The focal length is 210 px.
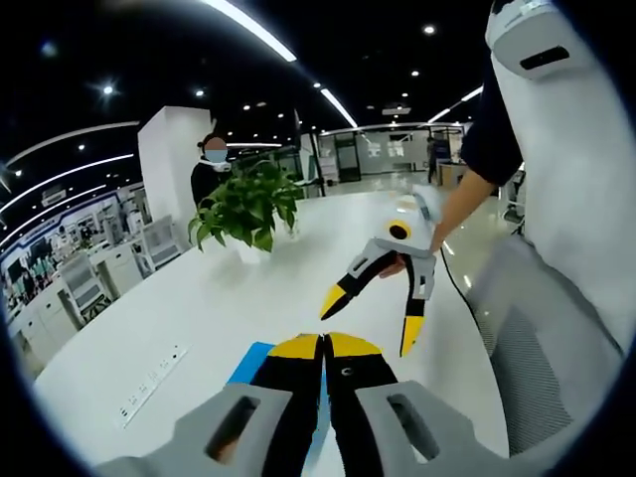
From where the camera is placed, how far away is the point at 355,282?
0.882 feet

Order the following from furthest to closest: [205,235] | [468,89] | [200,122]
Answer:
[468,89] → [200,122] → [205,235]

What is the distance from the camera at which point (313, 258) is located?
2.250 feet

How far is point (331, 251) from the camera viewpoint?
0.718m

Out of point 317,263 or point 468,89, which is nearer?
point 317,263

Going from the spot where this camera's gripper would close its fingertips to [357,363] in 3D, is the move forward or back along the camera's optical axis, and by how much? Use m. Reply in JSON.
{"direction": "back", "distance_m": 0.042}

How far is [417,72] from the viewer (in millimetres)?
2780

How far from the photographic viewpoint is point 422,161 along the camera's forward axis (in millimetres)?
5141

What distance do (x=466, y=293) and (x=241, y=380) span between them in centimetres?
46.9

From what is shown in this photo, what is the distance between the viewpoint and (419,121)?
480.7cm

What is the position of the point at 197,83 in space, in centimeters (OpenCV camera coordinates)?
(-188.8, -234.0, 208.5)

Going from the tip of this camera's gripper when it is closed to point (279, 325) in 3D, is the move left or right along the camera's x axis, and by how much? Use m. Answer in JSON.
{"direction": "left", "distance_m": 0.092}

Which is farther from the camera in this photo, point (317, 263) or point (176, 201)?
point (176, 201)

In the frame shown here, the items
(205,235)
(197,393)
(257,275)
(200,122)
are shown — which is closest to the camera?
(197,393)

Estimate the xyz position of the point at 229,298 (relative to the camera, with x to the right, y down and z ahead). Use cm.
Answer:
(-25.6, 16.4, 52.0)

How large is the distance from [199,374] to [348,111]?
19.118 feet

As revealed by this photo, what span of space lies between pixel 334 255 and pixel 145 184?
3.730m

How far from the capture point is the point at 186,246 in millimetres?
2658

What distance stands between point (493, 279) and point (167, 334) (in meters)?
0.751

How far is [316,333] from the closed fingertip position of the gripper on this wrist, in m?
0.285

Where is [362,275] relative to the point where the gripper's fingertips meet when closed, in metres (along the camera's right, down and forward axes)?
(0.050, -0.010, 0.158)

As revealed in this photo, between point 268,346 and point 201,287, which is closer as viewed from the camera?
point 268,346

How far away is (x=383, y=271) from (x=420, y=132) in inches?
241.35

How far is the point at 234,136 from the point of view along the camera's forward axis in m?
4.342

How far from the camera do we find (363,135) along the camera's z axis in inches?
206.09

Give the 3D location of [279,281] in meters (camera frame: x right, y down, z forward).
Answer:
(-0.120, 0.121, 0.576)

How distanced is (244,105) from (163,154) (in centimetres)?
196.7
